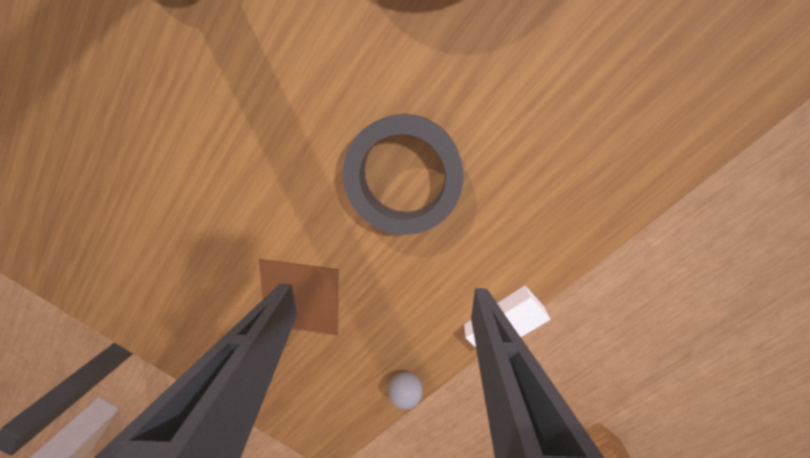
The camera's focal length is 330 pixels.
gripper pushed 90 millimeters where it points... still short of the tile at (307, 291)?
yes

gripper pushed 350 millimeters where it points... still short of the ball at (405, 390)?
no

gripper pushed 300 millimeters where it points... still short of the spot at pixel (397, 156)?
no

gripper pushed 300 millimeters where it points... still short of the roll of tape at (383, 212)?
no

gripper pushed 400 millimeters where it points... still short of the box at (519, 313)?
no

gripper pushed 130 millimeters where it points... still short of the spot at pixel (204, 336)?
yes

